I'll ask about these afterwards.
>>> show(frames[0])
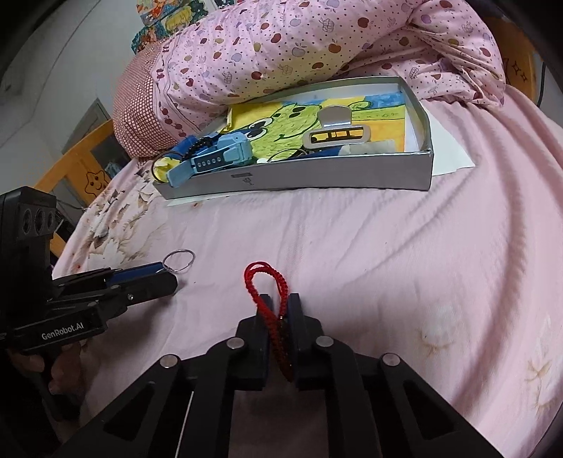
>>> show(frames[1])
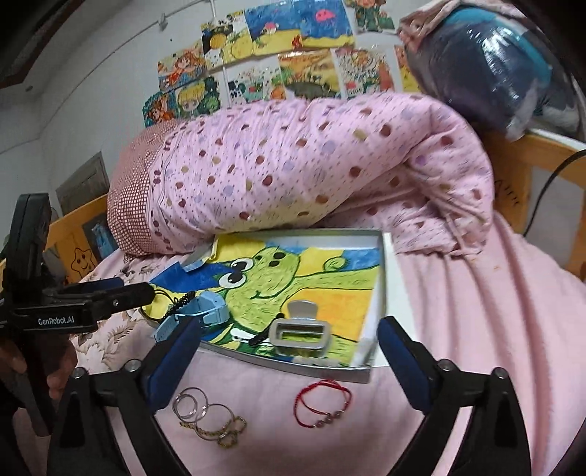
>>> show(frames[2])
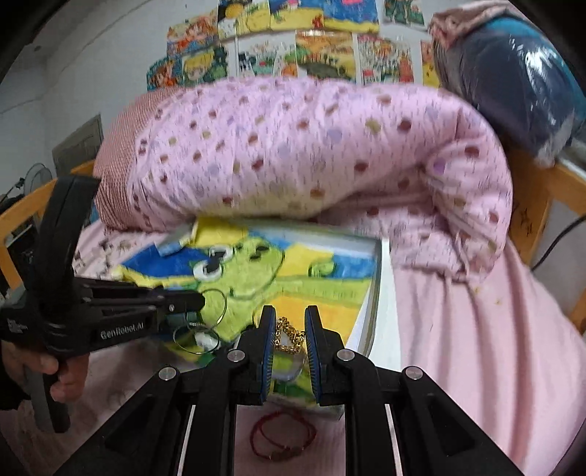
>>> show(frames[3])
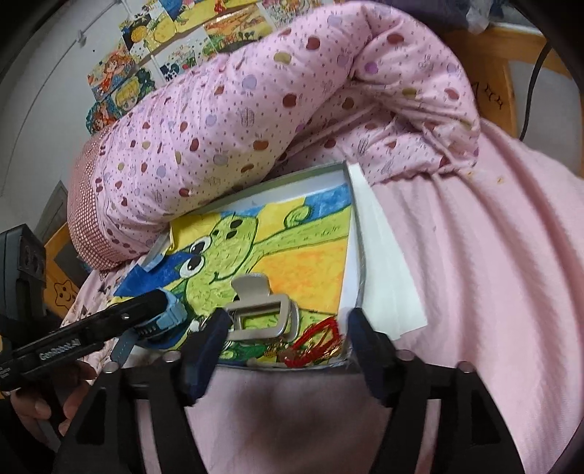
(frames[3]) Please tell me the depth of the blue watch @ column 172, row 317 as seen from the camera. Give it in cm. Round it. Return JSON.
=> {"answer_cm": 22}
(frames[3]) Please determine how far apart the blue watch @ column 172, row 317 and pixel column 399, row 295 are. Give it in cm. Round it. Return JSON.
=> {"answer_cm": 22}
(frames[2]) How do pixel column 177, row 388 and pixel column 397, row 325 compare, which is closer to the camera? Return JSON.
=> {"answer": "pixel column 177, row 388"}
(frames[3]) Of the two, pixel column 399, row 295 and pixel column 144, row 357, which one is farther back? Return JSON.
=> {"answer": "pixel column 144, row 357"}
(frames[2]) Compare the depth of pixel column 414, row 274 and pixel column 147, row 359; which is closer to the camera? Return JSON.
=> {"answer": "pixel column 147, row 359"}
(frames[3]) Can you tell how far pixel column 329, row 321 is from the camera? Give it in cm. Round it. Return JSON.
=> {"answer_cm": 15}
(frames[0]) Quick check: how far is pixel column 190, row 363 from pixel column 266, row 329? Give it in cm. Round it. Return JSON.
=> {"answer_cm": 4}
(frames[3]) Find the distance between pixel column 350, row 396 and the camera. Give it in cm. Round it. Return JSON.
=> {"answer_cm": 12}
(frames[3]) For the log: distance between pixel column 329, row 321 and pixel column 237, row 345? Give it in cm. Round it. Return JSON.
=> {"answer_cm": 9}
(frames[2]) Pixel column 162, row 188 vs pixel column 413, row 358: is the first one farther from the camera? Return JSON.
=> {"answer": true}
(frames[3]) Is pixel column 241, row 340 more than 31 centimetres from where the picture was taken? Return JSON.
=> {"answer": false}
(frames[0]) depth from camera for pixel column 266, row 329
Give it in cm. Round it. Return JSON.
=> {"answer_cm": 9}
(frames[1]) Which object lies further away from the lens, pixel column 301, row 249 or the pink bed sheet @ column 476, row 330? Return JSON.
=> {"answer": "pixel column 301, row 249"}
